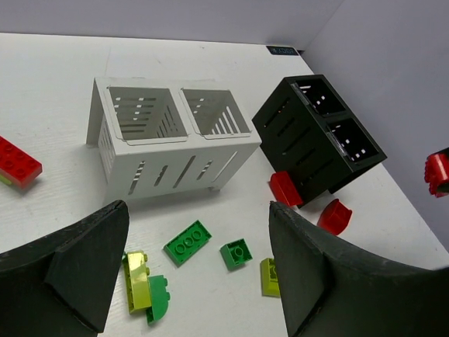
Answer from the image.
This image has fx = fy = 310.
Operator: Which do the jaws come closer to, the white box at (173, 141) or the glossy red studded brick at (281, 185)? Tell me briefly.
Robot: Closest is the white box.
Operator: What's nearer the fingertips, the red lego at (9, 163) or the black box at (315, 139)? Tell me briefly.
Robot: Looks like the red lego.
